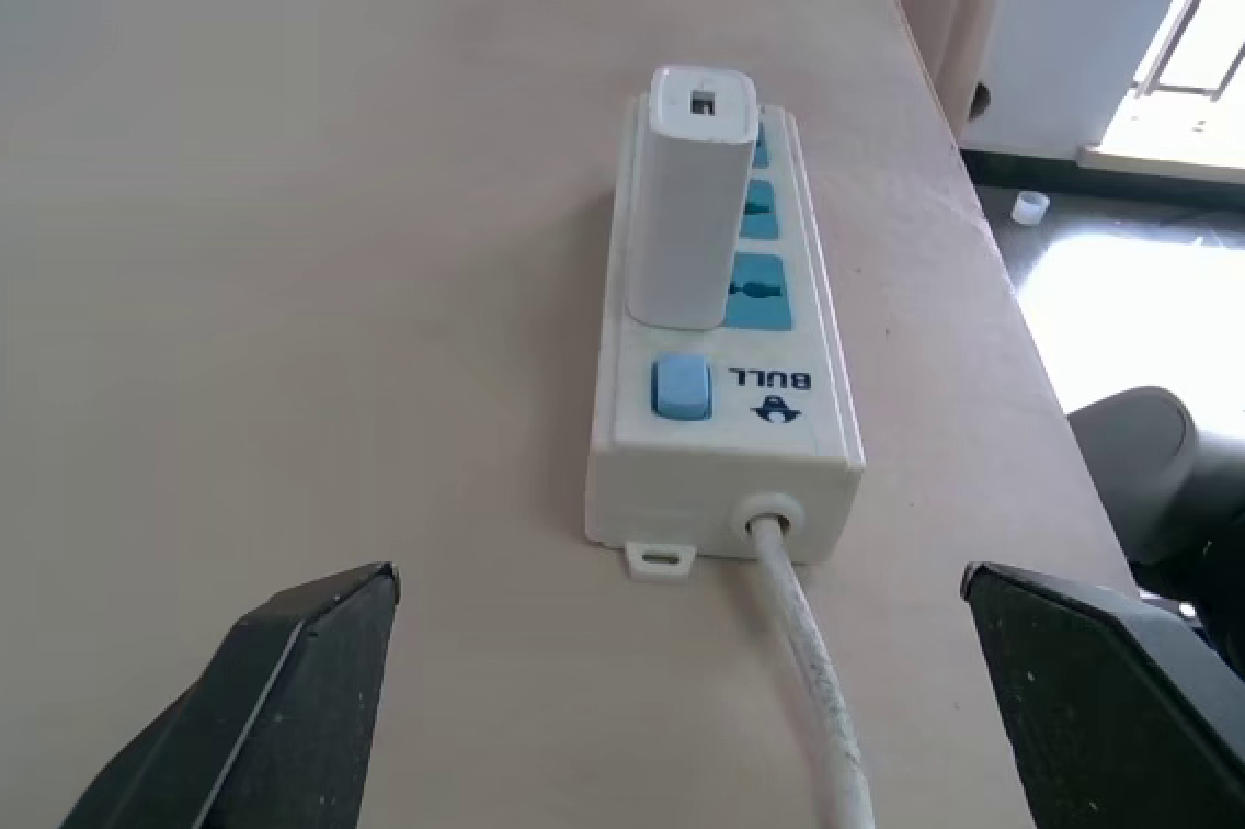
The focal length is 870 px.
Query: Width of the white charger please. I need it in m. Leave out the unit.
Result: 0.023
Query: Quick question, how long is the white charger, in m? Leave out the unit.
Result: 0.055
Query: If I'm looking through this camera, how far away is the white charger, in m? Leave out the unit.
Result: 0.175
